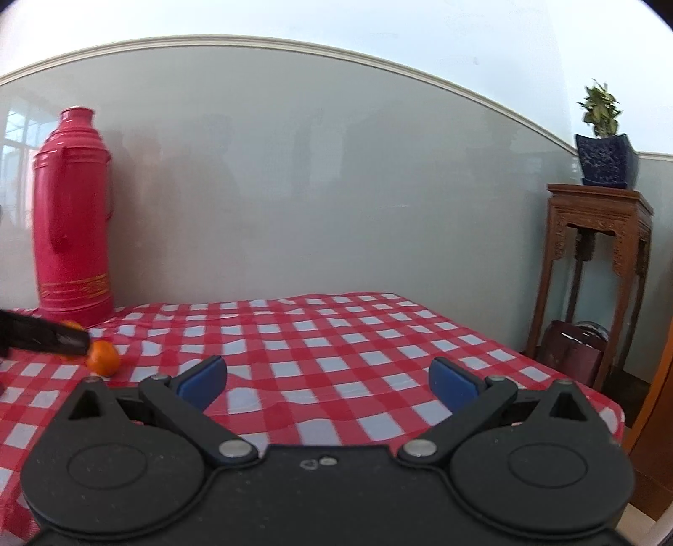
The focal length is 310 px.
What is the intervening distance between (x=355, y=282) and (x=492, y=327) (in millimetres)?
505

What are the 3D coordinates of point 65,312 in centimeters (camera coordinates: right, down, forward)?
(-40.5, 4.2, 35.4)

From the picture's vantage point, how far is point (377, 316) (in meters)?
0.53

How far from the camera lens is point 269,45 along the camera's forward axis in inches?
19.68

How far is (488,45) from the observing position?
2.227 ft

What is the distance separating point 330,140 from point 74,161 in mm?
480

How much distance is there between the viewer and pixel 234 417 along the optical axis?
0.25 meters

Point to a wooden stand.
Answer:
(628, 253)

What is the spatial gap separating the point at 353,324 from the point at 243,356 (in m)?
0.19

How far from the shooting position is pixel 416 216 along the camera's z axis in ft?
2.28

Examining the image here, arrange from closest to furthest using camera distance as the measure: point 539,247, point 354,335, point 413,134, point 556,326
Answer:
point 354,335, point 413,134, point 556,326, point 539,247

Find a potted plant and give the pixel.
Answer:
(603, 138)

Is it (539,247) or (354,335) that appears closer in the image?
(354,335)

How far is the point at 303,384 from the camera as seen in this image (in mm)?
311

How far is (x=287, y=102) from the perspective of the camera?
0.55 meters

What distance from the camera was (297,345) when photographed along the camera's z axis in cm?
40.6

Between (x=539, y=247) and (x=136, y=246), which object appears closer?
(x=136, y=246)

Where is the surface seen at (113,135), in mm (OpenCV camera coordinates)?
(-412, -288, 443)

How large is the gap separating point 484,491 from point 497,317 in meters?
0.96
